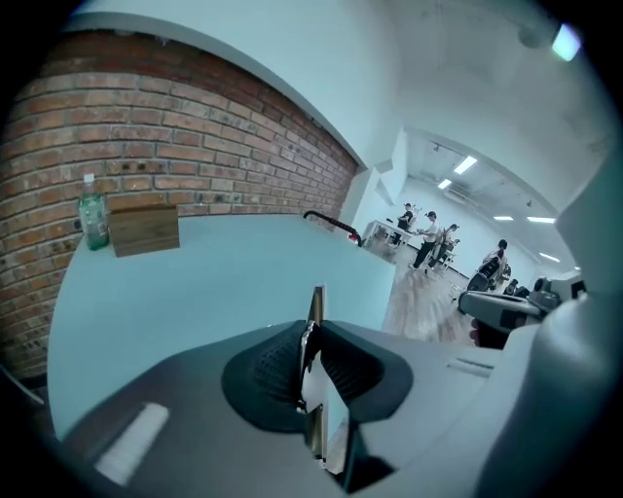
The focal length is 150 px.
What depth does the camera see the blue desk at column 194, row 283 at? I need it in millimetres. around 273mm
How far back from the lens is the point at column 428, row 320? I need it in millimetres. around 1579mm
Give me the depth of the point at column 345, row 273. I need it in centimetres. around 53.5cm
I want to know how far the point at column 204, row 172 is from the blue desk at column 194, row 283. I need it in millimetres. around 495mm
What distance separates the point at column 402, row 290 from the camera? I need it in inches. around 85.3in
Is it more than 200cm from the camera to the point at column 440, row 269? yep
